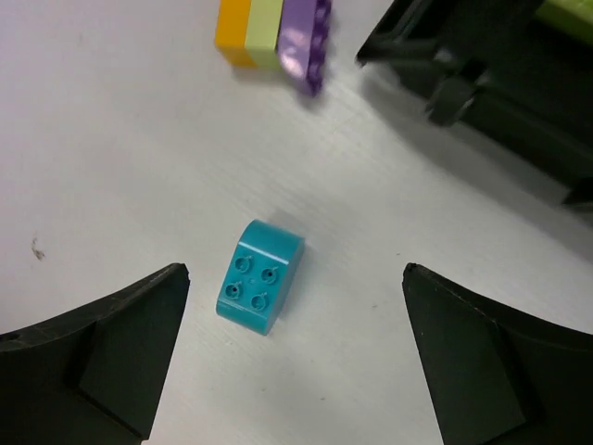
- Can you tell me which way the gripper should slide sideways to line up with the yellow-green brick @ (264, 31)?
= left
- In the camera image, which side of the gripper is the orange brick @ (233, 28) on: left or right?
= left
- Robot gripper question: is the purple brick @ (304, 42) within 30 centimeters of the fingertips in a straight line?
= yes
